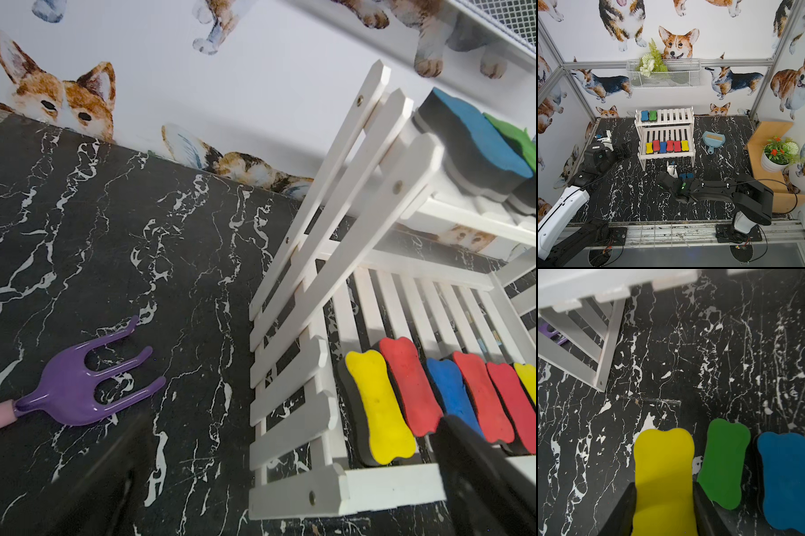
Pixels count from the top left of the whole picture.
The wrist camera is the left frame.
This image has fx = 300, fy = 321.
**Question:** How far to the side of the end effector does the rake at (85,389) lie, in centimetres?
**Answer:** 19.1 cm to the left.

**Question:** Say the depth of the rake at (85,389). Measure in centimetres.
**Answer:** Approximately 27.2 cm.

